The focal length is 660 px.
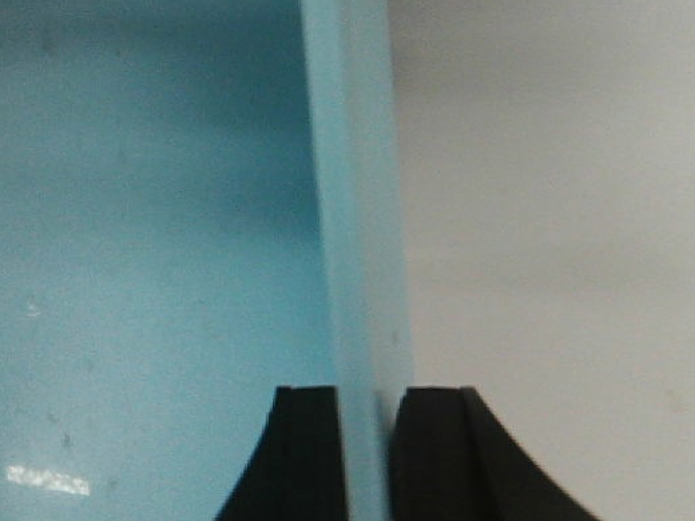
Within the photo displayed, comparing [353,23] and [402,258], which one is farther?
[402,258]

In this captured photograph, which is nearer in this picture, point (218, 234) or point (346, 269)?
point (346, 269)

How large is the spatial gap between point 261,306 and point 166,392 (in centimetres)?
3.6

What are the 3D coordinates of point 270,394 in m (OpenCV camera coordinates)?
(-0.022, 0.038, 0.189)

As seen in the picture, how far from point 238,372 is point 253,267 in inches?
1.17

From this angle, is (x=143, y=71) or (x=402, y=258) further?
(x=402, y=258)

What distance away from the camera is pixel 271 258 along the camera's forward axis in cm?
19.1

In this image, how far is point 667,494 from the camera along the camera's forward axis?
0.969ft

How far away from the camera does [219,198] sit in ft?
0.635

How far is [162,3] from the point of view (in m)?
0.191

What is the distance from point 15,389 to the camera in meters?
0.198

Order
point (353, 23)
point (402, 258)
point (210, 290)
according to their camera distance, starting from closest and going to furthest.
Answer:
point (353, 23) < point (210, 290) < point (402, 258)

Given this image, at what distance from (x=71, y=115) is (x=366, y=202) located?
0.119 metres

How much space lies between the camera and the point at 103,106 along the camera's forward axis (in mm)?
193

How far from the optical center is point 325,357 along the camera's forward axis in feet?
0.613

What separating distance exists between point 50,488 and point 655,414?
0.800 ft

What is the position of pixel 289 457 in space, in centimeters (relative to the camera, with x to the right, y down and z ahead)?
(-0.8, 2.6, 8.8)

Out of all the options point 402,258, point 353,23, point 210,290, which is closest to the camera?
point 353,23

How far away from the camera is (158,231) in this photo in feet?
0.630

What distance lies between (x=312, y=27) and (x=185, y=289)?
115mm

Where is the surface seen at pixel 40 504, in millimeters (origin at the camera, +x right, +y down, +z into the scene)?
(-88, 71, 197)

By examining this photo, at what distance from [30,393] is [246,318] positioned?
0.223 ft

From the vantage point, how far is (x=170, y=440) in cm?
19.0
